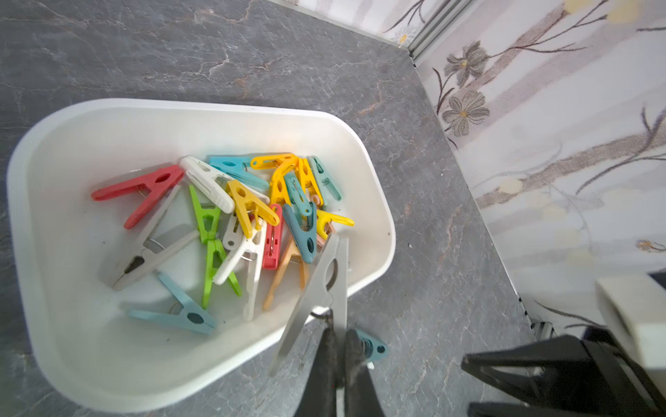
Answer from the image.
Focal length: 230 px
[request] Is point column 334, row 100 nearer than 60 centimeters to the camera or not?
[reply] Yes.
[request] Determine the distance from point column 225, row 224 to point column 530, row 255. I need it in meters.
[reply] 0.668 meters.
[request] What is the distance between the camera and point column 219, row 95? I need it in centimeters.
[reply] 24.8 centimeters.
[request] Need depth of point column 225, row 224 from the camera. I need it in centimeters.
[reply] 20.2 centimeters.
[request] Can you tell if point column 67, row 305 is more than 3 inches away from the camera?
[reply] Yes.
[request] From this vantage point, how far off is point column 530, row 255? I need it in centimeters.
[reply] 55.6 centimeters.
